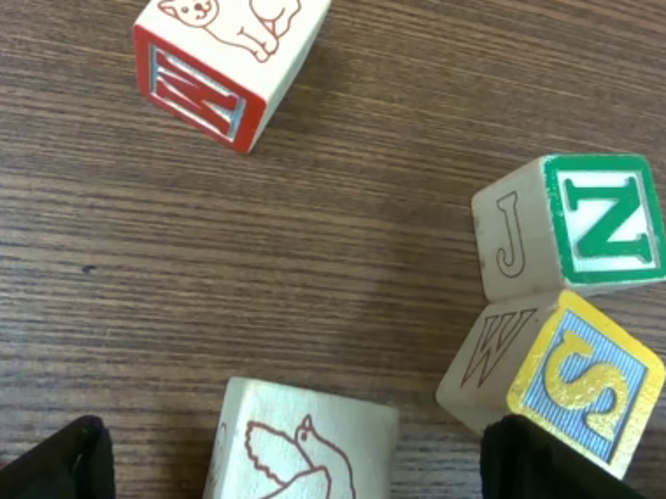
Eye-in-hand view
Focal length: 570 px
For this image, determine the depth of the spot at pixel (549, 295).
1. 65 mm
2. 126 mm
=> 2.
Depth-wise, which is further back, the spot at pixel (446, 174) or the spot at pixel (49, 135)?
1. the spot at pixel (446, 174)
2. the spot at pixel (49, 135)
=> 1.
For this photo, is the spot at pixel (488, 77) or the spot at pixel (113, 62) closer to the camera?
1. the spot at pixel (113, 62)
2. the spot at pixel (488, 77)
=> 1.
